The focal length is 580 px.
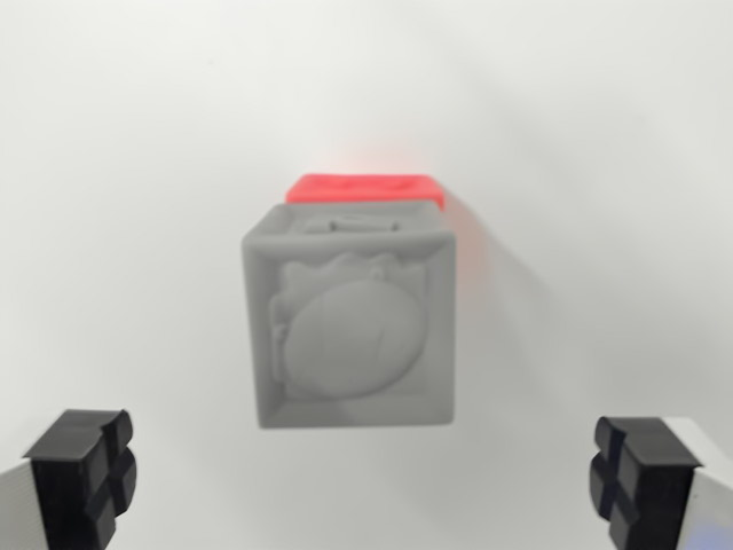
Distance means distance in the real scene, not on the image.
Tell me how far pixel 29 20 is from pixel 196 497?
8.93 inches

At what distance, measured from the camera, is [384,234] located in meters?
0.15

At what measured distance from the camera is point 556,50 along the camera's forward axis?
0.771 feet

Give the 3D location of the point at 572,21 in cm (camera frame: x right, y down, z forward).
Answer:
(7.8, -10.1, 23.2)

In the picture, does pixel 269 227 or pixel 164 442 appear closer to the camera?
pixel 269 227

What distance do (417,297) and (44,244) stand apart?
188 millimetres

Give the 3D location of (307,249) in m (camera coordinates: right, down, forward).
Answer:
(-0.017, -0.007, 0.149)

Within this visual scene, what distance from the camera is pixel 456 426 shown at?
284mm

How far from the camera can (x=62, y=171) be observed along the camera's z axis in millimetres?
246

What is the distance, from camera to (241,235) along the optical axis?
255 millimetres

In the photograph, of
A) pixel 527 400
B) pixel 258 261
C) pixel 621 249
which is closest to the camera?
pixel 258 261

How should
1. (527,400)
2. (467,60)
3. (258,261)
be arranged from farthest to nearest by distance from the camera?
(527,400), (467,60), (258,261)

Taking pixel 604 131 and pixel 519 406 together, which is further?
pixel 519 406

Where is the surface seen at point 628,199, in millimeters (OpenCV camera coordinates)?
(110, -33, 252)

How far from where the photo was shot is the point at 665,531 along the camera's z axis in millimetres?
97

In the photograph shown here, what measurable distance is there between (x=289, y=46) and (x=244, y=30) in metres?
0.02

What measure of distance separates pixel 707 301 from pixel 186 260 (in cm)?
23.6

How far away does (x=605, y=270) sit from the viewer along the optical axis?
261 millimetres

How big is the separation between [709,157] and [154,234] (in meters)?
0.24

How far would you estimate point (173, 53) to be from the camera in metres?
0.23

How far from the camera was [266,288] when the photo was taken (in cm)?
15.0

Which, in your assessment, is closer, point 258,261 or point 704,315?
point 258,261

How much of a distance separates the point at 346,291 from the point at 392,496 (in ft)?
0.59
